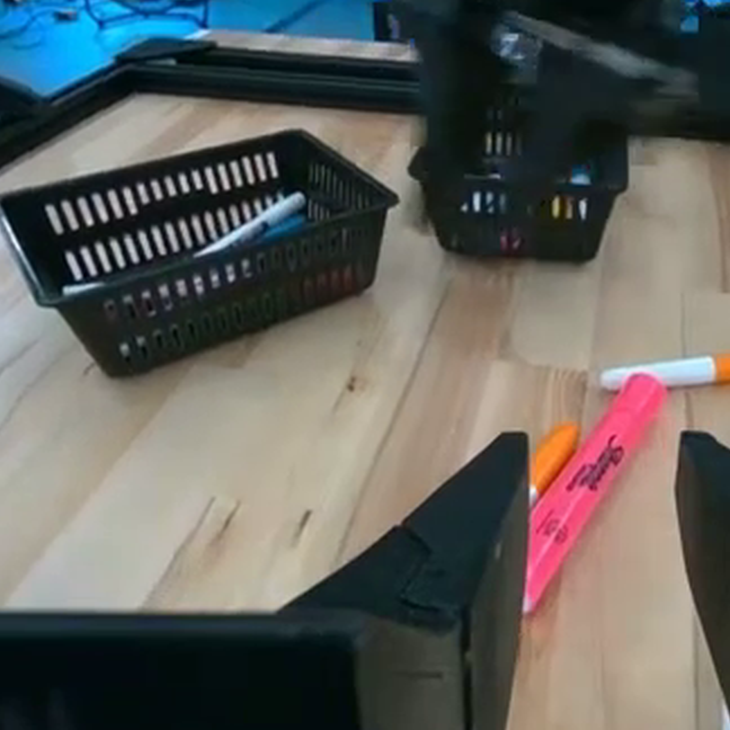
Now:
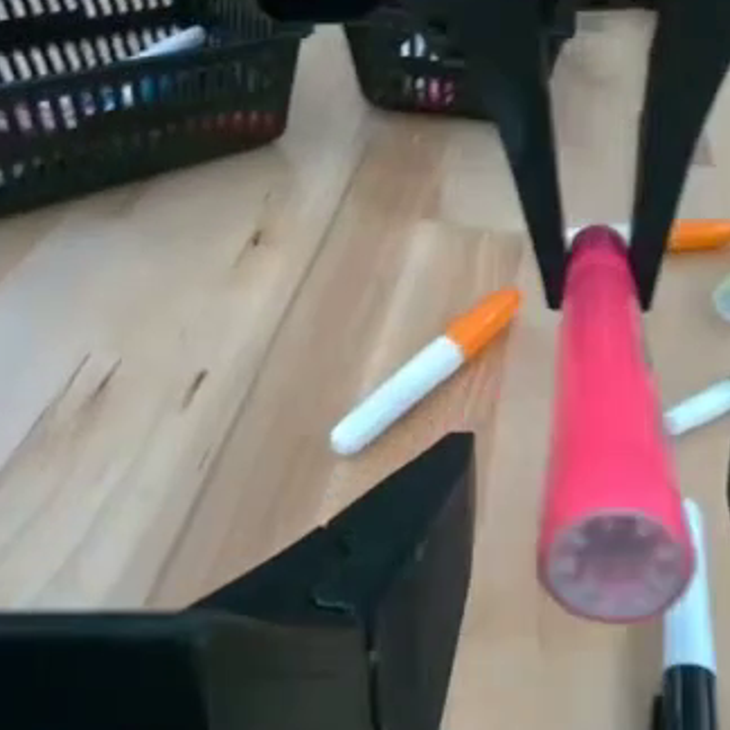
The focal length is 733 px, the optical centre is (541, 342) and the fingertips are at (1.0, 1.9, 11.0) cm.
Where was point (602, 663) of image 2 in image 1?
out of view
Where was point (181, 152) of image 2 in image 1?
[287, 307]
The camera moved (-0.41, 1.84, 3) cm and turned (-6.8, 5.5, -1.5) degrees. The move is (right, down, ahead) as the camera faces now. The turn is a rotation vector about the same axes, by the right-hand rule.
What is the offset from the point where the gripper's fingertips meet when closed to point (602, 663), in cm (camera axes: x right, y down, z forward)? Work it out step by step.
In image 1: out of view, so can't triangulate
Depth by eye ≈ 17.8 cm
Right of the camera = (x - centre x) · depth / focal length = (602 - 541) · 17.8 / 733 = 1.5 cm
Down from the camera = (y - centre y) · depth / focal length = (663 - 342) · 17.8 / 733 = 7.8 cm
Offset = (right, down, depth) - fingertips = (1.5, 7.8, 17.8) - (1.0, 1.9, 11.0) = (0.5, 5.9, 6.8) cm
Between the fingers? no
